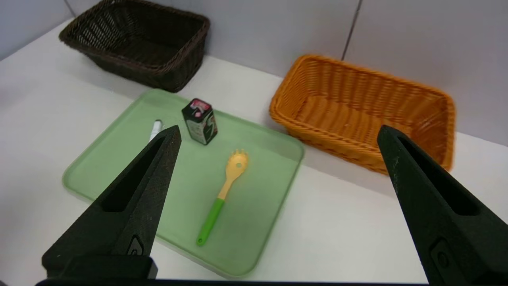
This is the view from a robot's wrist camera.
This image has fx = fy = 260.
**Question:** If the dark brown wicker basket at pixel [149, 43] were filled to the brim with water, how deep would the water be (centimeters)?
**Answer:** 9.2 cm.

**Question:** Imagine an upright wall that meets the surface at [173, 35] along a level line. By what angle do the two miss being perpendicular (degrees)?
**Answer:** 83 deg.

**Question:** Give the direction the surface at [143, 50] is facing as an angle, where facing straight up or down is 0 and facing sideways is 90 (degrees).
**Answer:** 1 deg.

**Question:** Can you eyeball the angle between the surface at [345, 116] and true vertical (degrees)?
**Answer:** 89 deg.

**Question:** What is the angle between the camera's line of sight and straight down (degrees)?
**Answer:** 35 deg.

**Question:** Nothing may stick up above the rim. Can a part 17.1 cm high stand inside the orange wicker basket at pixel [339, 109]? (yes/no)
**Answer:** No.

